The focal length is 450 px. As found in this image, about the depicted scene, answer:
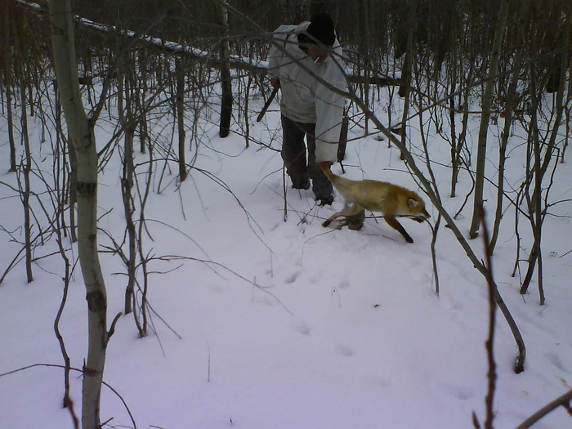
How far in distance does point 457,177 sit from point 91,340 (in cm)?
463

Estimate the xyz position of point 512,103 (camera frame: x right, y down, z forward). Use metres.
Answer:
(1.62, -0.80, 3.19)

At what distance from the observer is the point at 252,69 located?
4.45ft

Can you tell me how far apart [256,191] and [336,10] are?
5173 mm

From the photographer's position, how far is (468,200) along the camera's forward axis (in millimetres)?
4586

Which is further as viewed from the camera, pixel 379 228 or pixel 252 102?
pixel 252 102

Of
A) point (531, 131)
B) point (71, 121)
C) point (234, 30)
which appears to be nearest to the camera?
point (71, 121)

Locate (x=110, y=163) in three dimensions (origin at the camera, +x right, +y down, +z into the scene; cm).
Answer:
(-231, -68, 587)

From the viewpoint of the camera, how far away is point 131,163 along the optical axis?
2.05 m

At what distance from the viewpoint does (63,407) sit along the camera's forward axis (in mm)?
1979

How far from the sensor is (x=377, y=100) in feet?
28.0

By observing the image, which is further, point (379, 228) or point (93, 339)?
point (379, 228)

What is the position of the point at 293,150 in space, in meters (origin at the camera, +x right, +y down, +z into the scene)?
(0.08, -0.67, 4.65)

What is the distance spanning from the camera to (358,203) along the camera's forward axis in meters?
3.91

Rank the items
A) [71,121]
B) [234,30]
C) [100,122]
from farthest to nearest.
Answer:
[100,122] → [234,30] → [71,121]

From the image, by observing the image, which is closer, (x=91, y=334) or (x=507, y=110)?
(x=91, y=334)

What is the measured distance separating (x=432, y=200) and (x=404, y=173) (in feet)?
13.2

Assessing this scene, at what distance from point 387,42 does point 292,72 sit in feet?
21.4

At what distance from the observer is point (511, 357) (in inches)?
91.0

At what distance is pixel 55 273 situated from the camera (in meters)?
3.20

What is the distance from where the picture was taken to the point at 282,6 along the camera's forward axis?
33.4 feet

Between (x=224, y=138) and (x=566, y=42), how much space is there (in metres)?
5.21

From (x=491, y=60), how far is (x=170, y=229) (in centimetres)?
289
